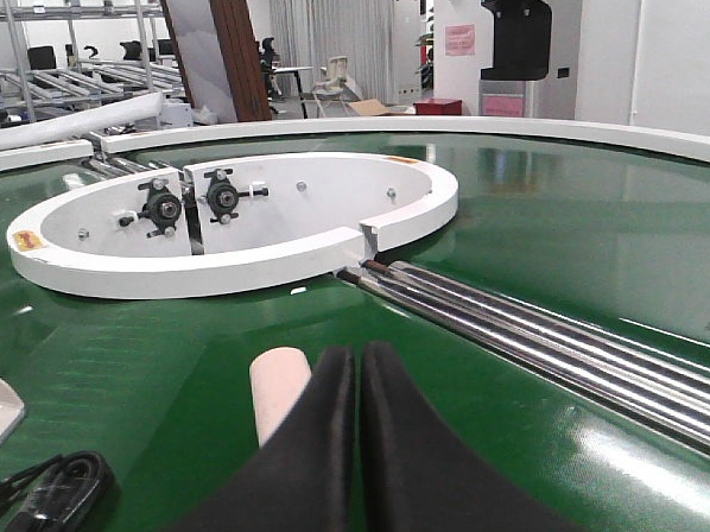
What's the depth to the spot at [335, 137]? I need it in mm. Number only. 1603
How far is the spot at [74, 168] located from the spot at [438, 515]? I need it in mm. Number only. 1466
Which has the larger depth value, the spot at [74, 168] or the spot at [185, 445]? spot at [74, 168]
Estimate the camera's range to the spot at [337, 209]. I need it in mm. Number only. 1134
